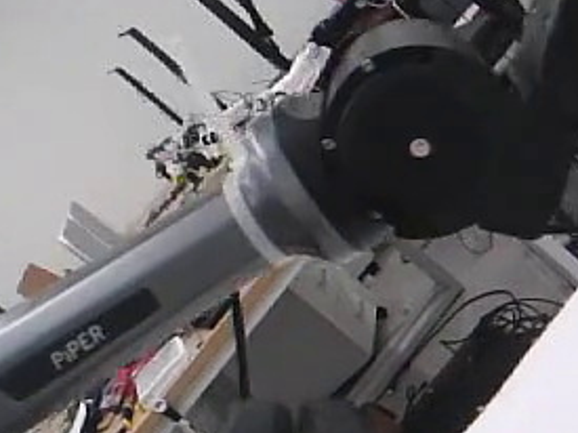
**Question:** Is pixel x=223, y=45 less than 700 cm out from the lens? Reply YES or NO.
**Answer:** YES

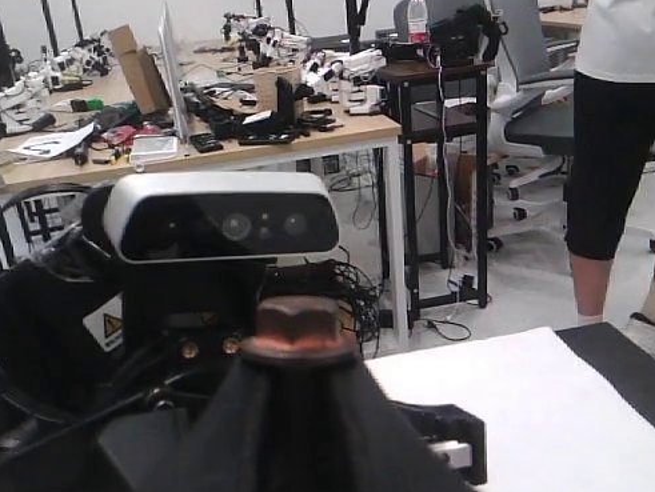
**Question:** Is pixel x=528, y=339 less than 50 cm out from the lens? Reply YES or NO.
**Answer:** NO

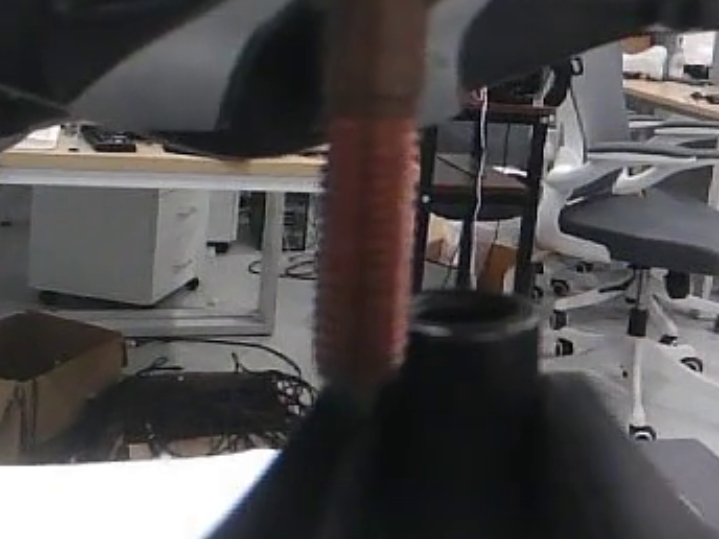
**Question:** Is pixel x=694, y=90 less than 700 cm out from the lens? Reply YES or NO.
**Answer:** YES

